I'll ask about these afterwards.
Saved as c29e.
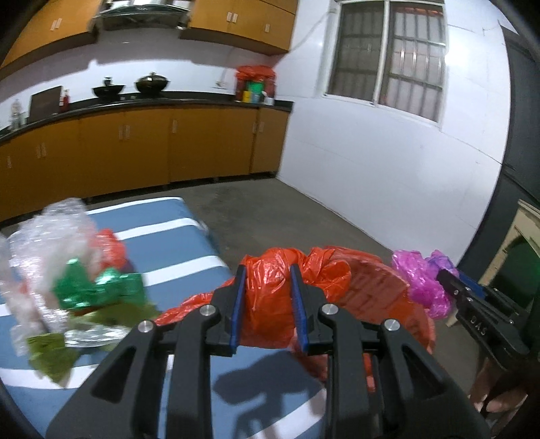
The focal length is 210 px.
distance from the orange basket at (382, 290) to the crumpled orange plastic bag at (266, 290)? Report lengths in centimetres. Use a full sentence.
The distance from the orange basket at (382, 290) to the crumpled orange plastic bag at (266, 290) is 36.2 centimeters.

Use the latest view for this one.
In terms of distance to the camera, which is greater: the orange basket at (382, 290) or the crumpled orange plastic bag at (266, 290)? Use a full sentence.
Between the orange basket at (382, 290) and the crumpled orange plastic bag at (266, 290), the object deeper in the scene is the orange basket.

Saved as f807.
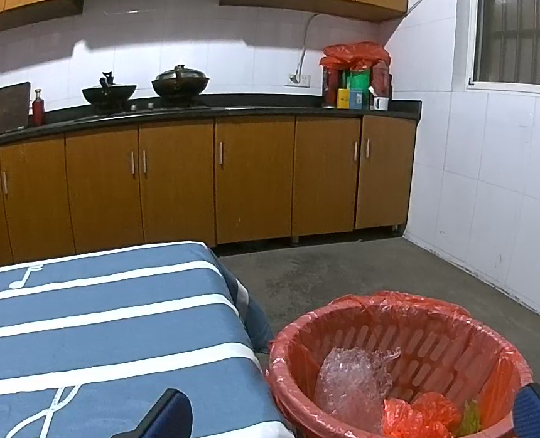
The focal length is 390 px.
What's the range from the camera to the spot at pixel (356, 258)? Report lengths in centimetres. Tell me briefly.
The spot at pixel (356, 258) sits 199.0 centimeters from the camera.

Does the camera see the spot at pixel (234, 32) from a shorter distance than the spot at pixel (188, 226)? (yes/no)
no

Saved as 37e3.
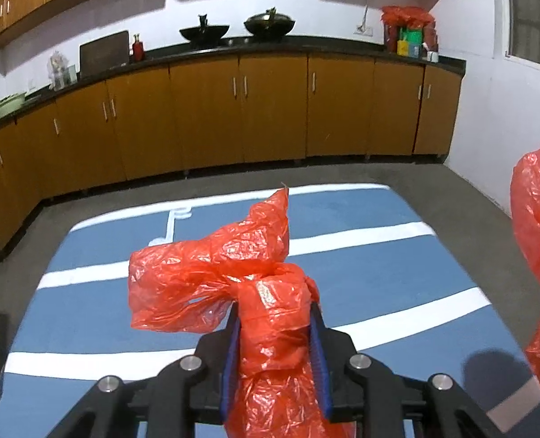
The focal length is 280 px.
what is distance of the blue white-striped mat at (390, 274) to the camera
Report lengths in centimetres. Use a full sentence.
The blue white-striped mat at (390, 274) is at a depth of 26.9 centimeters.

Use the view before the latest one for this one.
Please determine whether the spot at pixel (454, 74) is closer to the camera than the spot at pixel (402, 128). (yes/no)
yes

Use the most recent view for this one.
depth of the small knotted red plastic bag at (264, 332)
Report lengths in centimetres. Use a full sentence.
The scene depth at the small knotted red plastic bag at (264, 332) is 9.6 centimeters.

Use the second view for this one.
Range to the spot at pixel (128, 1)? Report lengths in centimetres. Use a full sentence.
The z-distance from the camera to the spot at pixel (128, 1) is 200.6 centimeters.

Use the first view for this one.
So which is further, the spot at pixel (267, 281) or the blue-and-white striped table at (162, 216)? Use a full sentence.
Of the two, the spot at pixel (267, 281) and the blue-and-white striped table at (162, 216), the farther is the blue-and-white striped table at (162, 216).

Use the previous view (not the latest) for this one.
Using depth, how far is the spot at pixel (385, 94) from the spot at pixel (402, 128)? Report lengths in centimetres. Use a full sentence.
The real-world distance between the spot at pixel (385, 94) and the spot at pixel (402, 128) is approximately 34.0 centimeters.

